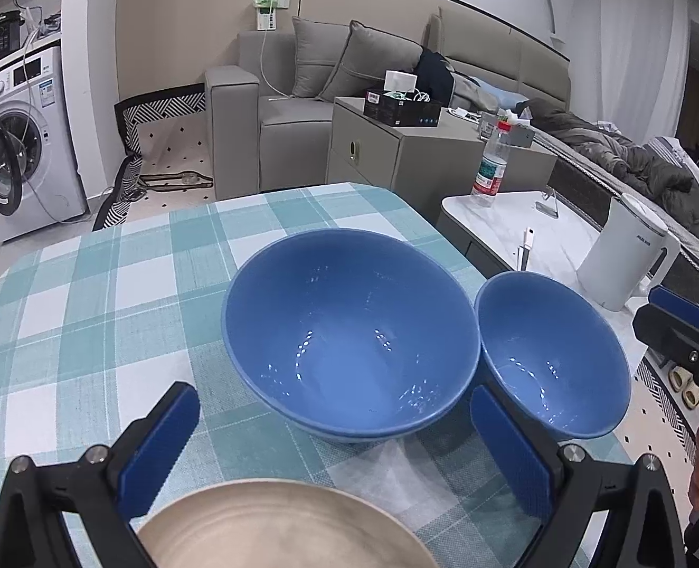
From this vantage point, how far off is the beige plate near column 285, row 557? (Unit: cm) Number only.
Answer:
14.7
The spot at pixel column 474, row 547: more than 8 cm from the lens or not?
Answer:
Yes
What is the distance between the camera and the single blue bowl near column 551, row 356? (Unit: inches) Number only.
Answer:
10.9
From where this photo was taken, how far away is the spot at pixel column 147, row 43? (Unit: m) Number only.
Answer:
1.117
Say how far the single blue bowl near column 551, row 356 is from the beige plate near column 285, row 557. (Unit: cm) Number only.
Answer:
29.2
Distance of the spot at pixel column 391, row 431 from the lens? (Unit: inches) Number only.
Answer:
5.9
